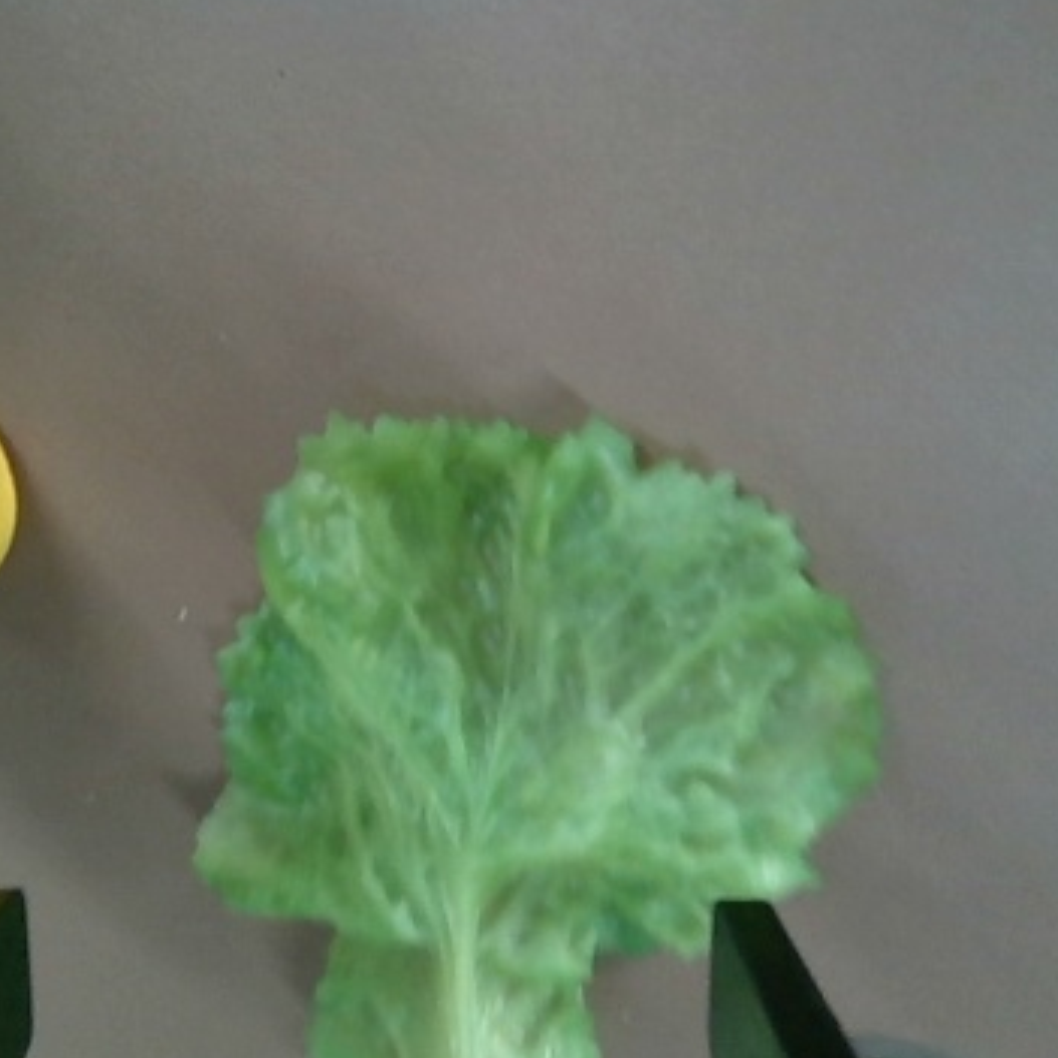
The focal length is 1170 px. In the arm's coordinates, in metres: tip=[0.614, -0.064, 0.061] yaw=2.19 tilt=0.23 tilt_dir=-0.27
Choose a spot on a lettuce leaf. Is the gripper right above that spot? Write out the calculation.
Lettuce leaf: at (553, 703)
Going straight down, the gripper lands at: (434, 784)
Offset right in the image ≈ 0.020 m
Offset up in the image ≈ 0.015 m
Image right, in the arm's axes = (cos(yaw), sin(yaw)) = (cos(2.19), sin(2.19)) = (-0.580, 0.814)
Image up, in the arm's axes = (-sin(yaw), cos(yaw)) = (-0.814, -0.580)
Move = offset right · image right + offset up · image up = 0.020 · (-0.580, 0.814) + 0.015 · (-0.814, -0.580) = (-0.024, 0.008) m
Target = tip + move = (0.614, -0.064) + (-0.024, 0.008) = (0.590, -0.056) m
Distance to move = √((-0.024)² + 0.008²) = 0.025 m
Lined up (within 0.02 m)? 0.025 ≥ 0.02, so no
